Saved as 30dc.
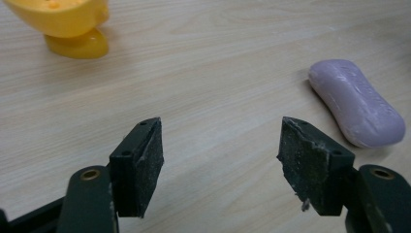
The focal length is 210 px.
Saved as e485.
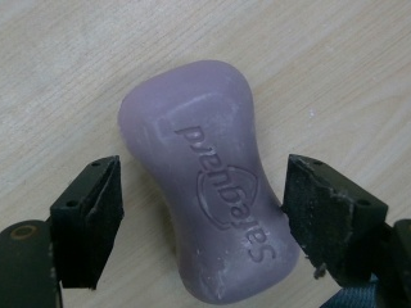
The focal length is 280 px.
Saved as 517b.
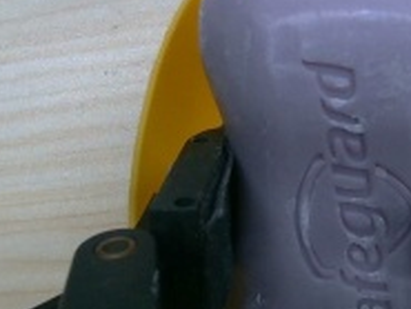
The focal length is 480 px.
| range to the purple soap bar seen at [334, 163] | 0.07 meters |
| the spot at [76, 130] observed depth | 0.16 meters |
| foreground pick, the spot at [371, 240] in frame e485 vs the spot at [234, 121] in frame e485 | the spot at [371, 240] in frame e485 |
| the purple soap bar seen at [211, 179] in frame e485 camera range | 0.10 meters |
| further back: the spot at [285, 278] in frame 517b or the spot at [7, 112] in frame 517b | the spot at [7, 112] in frame 517b |
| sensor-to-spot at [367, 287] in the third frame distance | 0.07 meters |
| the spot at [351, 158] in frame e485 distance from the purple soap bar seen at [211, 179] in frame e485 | 0.08 meters |
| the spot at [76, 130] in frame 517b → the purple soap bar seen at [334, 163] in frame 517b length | 0.10 meters |
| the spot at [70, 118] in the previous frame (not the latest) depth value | 0.11 meters |
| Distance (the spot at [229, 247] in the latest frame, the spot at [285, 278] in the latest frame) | 0.01 meters |
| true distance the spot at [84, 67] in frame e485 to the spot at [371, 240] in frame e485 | 0.11 meters |
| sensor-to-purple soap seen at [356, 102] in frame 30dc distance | 0.18 meters |
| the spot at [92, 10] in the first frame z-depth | 0.15 meters |
